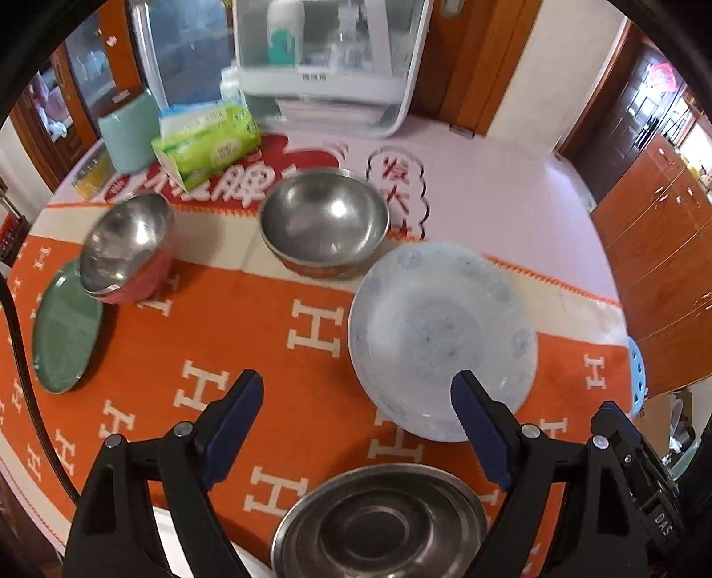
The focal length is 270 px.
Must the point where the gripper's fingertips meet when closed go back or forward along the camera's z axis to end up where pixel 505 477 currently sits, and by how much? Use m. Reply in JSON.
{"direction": "back", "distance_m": 0.072}

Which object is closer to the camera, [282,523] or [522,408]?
[282,523]

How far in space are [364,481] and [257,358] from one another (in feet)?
0.43

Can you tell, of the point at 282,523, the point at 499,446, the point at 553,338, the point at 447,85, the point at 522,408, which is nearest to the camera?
the point at 499,446

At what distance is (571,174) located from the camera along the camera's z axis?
1.526 ft

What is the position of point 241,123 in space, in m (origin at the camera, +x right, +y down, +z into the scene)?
(-0.149, -0.237, 0.286)

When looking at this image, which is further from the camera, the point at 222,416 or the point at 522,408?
the point at 522,408

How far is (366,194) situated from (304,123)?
0.734 feet

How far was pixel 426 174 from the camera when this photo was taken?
339 millimetres

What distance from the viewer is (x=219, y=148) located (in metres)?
0.28

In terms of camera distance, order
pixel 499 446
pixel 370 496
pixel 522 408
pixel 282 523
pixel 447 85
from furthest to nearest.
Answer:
pixel 447 85
pixel 522 408
pixel 370 496
pixel 282 523
pixel 499 446

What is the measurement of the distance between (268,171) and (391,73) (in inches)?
8.27

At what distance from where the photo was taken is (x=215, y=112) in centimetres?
27.0

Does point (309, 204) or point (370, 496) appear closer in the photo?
point (370, 496)

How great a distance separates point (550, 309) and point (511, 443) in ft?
0.91

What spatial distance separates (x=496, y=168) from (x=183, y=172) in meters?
0.47

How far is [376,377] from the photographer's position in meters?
0.21

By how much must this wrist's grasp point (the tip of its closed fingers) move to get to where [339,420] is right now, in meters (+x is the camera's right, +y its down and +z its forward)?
(-0.011, 0.060, 0.074)

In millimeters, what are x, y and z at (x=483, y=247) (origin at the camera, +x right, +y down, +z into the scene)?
(152, -63, 293)

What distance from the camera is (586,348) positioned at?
0.25 metres

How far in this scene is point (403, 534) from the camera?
16.4 centimetres

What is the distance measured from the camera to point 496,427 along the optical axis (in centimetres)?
7.3

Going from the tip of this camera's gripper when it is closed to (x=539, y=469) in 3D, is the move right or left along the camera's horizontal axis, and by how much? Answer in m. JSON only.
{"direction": "right", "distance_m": 0.052}

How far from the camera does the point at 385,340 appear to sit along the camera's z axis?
22.6cm

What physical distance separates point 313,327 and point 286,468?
12.3 centimetres

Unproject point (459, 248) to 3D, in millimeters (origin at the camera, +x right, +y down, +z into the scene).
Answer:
(103, -52, 251)

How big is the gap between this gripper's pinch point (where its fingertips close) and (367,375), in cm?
7.4
